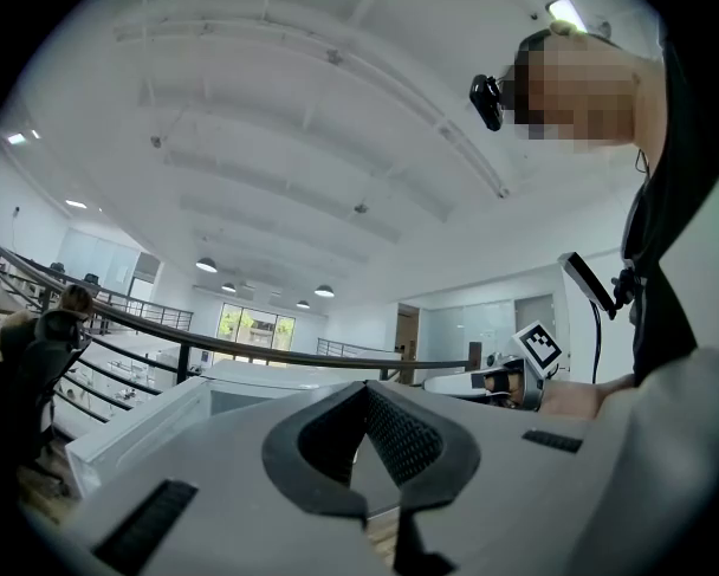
(1) Depth of pixel (444, 351) from the viewer?
Solution: ~4.55 meters
(2) How far away from the viewer does pixel (416, 224) sit?
Solution: ~3.76 meters
(3) Need to know how much deeper pixel (362, 278) is than pixel (486, 338).
Solution: ~1.67 meters
(4) how far is it pixel (444, 351) to pixel (345, 252)
Solution: ~3.98 meters
(5) Would you say pixel (427, 222) lies more than 2 meters from where the camera is? True or false?
Solution: true
(6) Tell me the distance between pixel (416, 224) and pixel (393, 153).
Solution: ~1.81 meters
(7) In this picture, how far from the camera is pixel (345, 252)?
Solution: ~5.12 meters
(8) Give the depth of pixel (393, 153) relative to the camera.
Solution: ~2.23 meters
